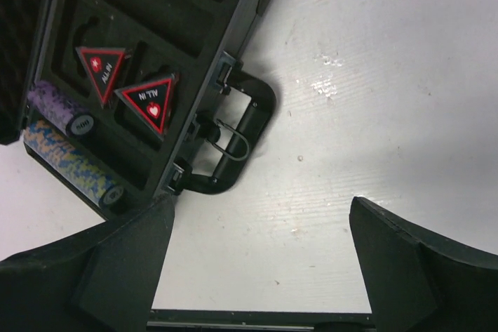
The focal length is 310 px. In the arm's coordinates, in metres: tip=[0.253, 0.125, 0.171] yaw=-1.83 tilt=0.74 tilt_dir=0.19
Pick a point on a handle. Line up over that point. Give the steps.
Handle: at (216, 184)
Going straight down, the gripper lands at: (326, 147)
Error right in the image ≈ -0.112 m
Error up in the image ≈ -0.044 m
Image right, in the arm's axes = (cos(yaw), sin(yaw)) = (cos(-1.83), sin(-1.83)) = (-0.256, -0.967)
Image up, in the arm's axes = (-sin(yaw), cos(yaw)) = (0.967, -0.256)
Move = error right × image right + error up × image up = -0.112 × (-0.256, -0.967) + (-0.044) × (0.967, -0.256) = (-0.014, 0.120) m
Target = tip + move = (0.253, 0.125) + (-0.014, 0.120) = (0.239, 0.245) m
Distance to move = √((-0.014)² + 0.120²) = 0.121 m
Lined up before the move (within 0.02 m)? 0.121 ≥ 0.02, so no
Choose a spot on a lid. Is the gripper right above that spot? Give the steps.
Lid: at (5, 14)
Going straight down, the gripper lands at: (326, 147)
Error right in the image ≈ -0.348 m
Error up in the image ≈ 0.139 m
Image right, in the arm's axes = (cos(yaw), sin(yaw)) = (cos(-1.83), sin(-1.83)) = (-0.256, -0.967)
Image up, in the arm's axes = (-sin(yaw), cos(yaw)) = (0.967, -0.256)
Move = error right × image right + error up × image up = -0.348 × (-0.256, -0.967) + 0.139 × (0.967, -0.256) = (0.224, 0.301) m
Target = tip + move = (0.253, 0.125) + (0.224, 0.301) = (0.477, 0.426) m
Distance to move = √(0.224² + 0.301²) = 0.375 m
Lined up (within 0.02 m)? 0.375 ≥ 0.02, so no
